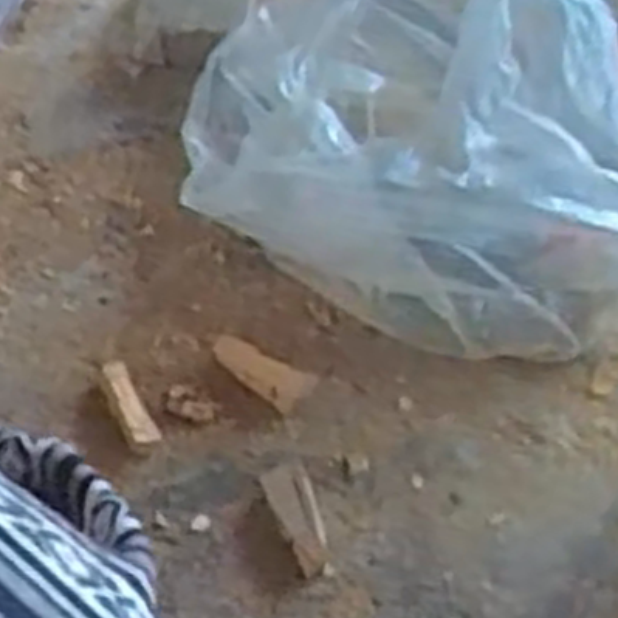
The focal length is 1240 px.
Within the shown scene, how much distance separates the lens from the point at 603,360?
587 mm

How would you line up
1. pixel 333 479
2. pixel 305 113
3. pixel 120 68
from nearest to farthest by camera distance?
1. pixel 333 479
2. pixel 305 113
3. pixel 120 68

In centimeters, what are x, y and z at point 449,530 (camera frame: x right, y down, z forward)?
(6.0, 9.4, 53.0)

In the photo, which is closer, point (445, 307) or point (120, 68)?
point (445, 307)

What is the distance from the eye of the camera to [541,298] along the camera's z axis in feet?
1.882

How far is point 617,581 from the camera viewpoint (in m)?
0.523

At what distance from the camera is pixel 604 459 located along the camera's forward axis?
0.559m

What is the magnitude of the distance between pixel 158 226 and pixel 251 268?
54mm

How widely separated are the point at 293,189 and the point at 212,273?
0.061 meters

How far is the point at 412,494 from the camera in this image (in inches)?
21.22

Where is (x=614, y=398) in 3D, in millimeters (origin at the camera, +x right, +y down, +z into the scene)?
(139, 42, 579)

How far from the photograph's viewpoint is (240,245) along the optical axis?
60.4cm

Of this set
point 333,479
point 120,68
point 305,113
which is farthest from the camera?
point 120,68

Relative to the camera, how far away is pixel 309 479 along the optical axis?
52.8cm

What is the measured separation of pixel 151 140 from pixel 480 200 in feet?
0.581

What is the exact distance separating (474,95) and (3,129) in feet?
0.792

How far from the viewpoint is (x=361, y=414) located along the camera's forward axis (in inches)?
21.99

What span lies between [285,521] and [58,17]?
342 millimetres

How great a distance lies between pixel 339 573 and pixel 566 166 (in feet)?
0.695

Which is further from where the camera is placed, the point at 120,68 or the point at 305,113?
the point at 120,68

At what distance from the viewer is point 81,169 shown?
632mm

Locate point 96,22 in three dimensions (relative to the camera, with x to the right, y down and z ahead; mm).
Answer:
(-118, -157, 699)

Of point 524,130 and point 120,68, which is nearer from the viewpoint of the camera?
point 524,130
